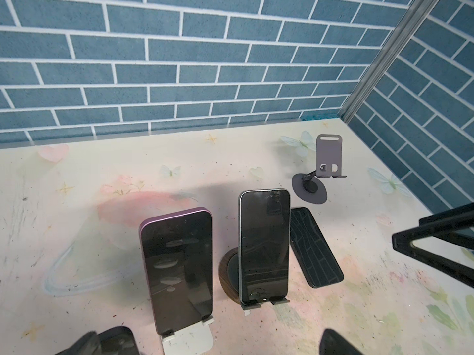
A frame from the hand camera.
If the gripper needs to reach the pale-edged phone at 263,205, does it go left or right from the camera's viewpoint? Right.
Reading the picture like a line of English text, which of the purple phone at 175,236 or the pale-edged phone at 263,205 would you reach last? The pale-edged phone.
